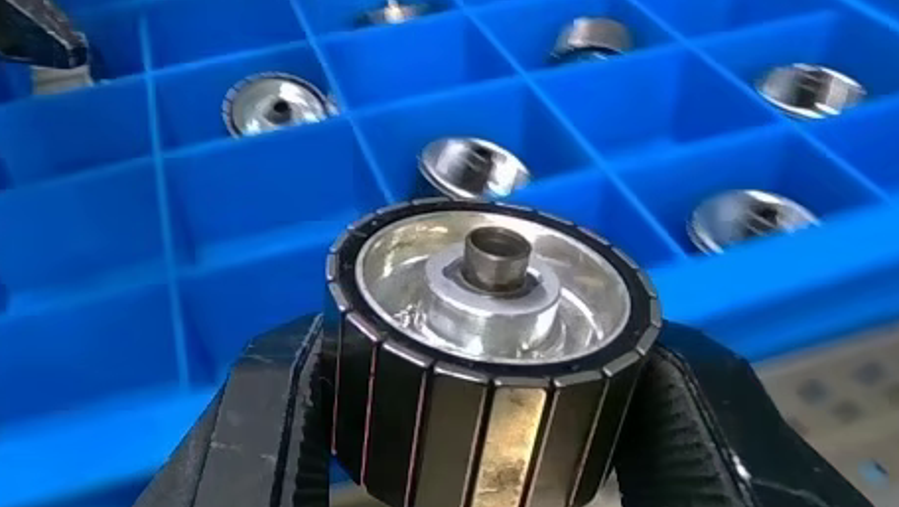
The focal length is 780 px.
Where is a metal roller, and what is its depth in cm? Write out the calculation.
Position in the image: (491, 330)
Edges: (324, 346), (630, 388)
Span in pixels = √((630 - 324)² + (388 - 346)²) = 309 px
Actual span ≈ 3.2 cm
Depth = focal length × actual span / span in pixels = 780 × 3.2 / 309 = 8.1 cm
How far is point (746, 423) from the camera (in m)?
0.070
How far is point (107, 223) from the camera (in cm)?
21.0
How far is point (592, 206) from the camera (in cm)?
19.3
